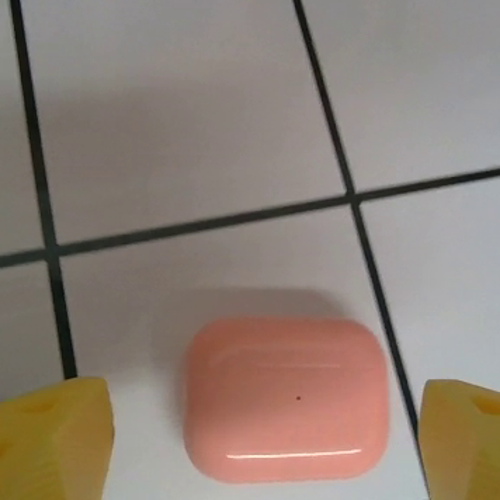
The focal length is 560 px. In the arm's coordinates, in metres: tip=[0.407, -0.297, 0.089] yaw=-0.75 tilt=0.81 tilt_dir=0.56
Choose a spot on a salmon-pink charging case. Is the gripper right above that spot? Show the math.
Salmon-pink charging case: at (287, 396)
Where the gripper would land: (206, 396)
Offset right in the picture ≈ 0.021 m
Offset up in the picture ≈ 0.001 m
Picture right, in the arm's axes = (cos(yaw), sin(yaw)) = (cos(-0.75), sin(-0.75)) = (0.732, -0.682)
Picture up, in the arm's axes = (-sin(yaw), cos(yaw)) = (0.682, 0.732)
Move = offset right × picture right + offset up × picture up = 0.021 × (0.732, -0.682) + 0.001 × (0.682, 0.732) = (0.016, -0.014) m
New position = tip + move = (0.407, -0.297) + (0.016, -0.014) = (0.423, -0.311) m
Distance to move = √(0.016² + (-0.014)²) = 0.021 m
Lined up (within 0.02 m)? 0.021 ≥ 0.02, so no
